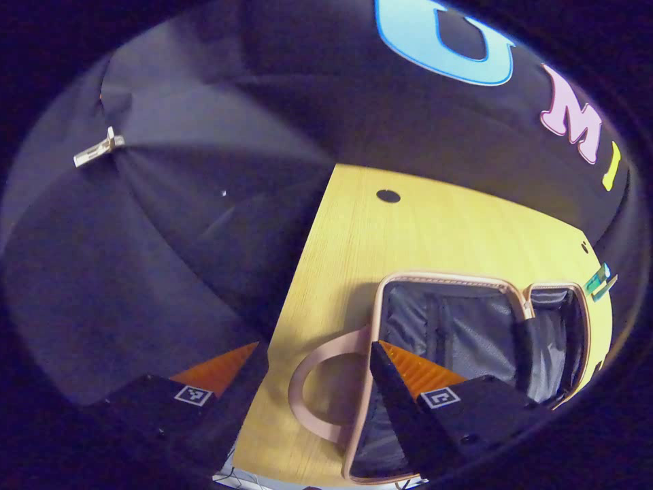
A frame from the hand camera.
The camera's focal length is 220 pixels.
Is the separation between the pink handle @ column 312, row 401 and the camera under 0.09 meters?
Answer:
No.
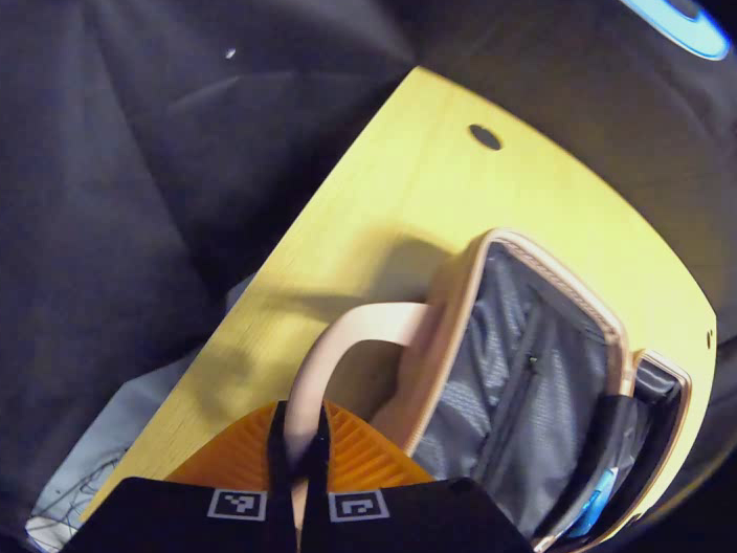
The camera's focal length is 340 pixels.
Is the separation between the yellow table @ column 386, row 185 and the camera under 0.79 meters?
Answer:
Yes.
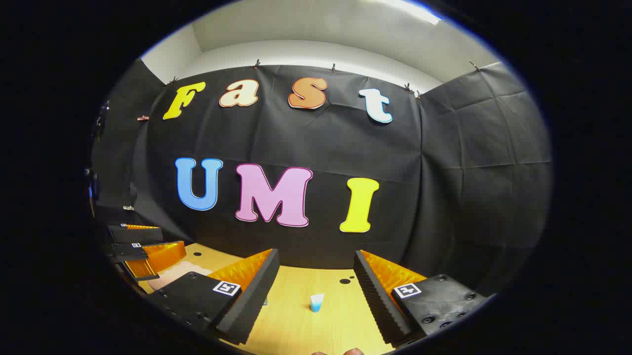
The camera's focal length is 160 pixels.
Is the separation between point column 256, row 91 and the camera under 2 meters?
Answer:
Yes.
